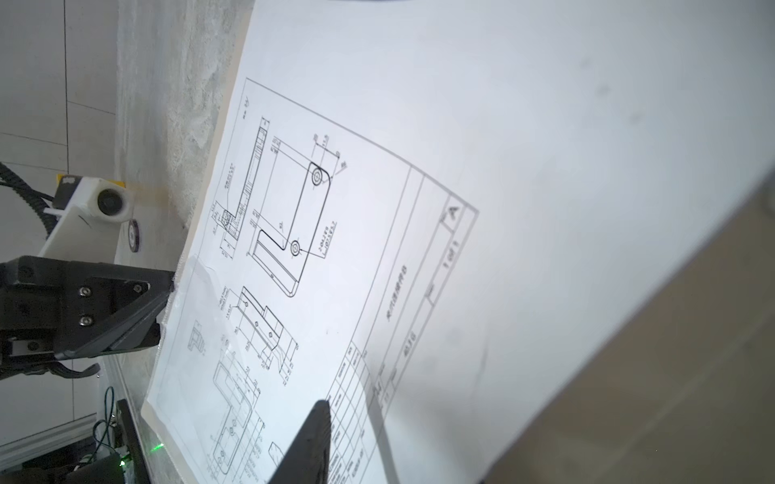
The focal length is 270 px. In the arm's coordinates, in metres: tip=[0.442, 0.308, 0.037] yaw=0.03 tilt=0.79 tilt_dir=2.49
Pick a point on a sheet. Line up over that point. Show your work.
Sheet: at (450, 212)
Where the gripper would land: (396, 393)
Gap right in the image ≈ 0.025 m
Gap up in the image ≈ 0.062 m
Image right, in the arm's axes = (cos(yaw), sin(yaw)) = (cos(0.03), sin(0.03)) = (1.000, 0.030)
Image up, in the arm's axes = (-sin(yaw), cos(yaw)) = (-0.030, 1.000)
Move = gap right * image right + gap up * image up = 0.025 * (1.000, 0.030) + 0.062 * (-0.030, 1.000) = (0.023, 0.063) m
New position = tip + move = (0.442, 0.308) + (0.023, 0.063) = (0.465, 0.371) m
Distance to move = sqrt(0.023^2 + 0.063^2) = 0.067 m
Lined up to begin with (within 0.02 m)? 0.067 >= 0.02, so no
